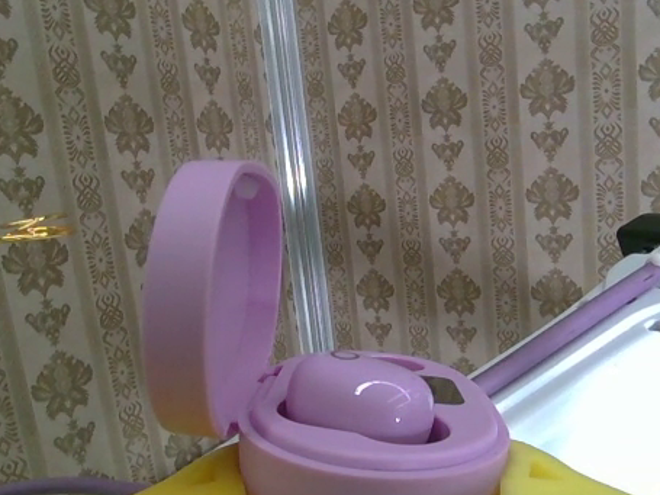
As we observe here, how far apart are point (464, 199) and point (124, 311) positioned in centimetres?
47.2

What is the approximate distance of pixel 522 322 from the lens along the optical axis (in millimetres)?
775

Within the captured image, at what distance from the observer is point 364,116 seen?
86.3cm

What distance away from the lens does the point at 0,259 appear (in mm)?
571

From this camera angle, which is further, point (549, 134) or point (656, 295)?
point (549, 134)

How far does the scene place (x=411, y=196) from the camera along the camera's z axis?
0.841 m

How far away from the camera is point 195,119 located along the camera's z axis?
78.3 cm

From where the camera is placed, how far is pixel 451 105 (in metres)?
0.786

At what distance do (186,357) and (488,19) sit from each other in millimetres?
778

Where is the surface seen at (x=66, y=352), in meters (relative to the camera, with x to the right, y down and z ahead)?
(-0.283, 0.113, 0.620)

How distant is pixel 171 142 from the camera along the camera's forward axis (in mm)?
748

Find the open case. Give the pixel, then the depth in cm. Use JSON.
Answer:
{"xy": [370, 491], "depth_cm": 6.4}

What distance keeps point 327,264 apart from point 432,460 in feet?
2.883

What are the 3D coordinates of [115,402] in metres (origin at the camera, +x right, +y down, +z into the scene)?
(-0.249, 0.181, 0.665)

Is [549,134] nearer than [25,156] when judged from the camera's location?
No

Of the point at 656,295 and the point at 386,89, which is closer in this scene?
the point at 656,295

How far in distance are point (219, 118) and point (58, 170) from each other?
0.850 feet

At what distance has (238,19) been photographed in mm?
860
